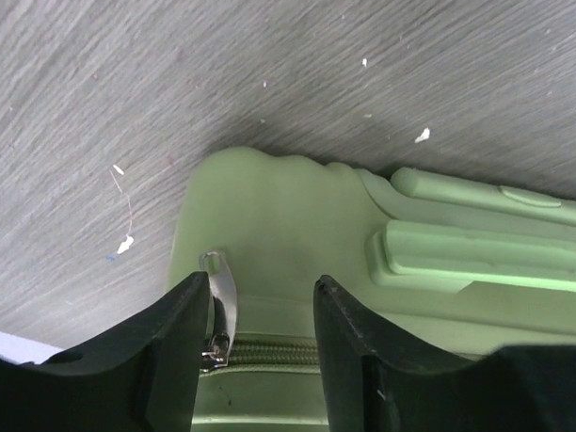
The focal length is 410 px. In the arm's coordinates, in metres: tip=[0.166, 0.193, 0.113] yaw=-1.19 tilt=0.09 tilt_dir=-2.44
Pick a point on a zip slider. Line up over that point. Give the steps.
Zip slider: pixel (216, 351)
Going straight down, the gripper lands at: (253, 94)
Gap right in the picture ≈ -0.014 m
Gap up in the picture ≈ -0.008 m
Picture right, in the arm's axes = (cos(yaw), sin(yaw)) = (cos(-1.19), sin(-1.19)) = (0.372, -0.928)
Picture up, in the arm's axes = (-sin(yaw), cos(yaw)) = (0.928, 0.372)
Move = gap right × picture right + gap up × picture up = -0.014 × (0.372, -0.928) + (-0.008) × (0.928, 0.372) = (-0.013, 0.010) m
Goal = tip + move = (0.166, 0.193) + (-0.013, 0.010) = (0.153, 0.203) m
Distance to move = √((-0.013)² + 0.010²) = 0.016 m
Lined up before the move (within 0.02 m)? 0.016 < 0.02, so yes
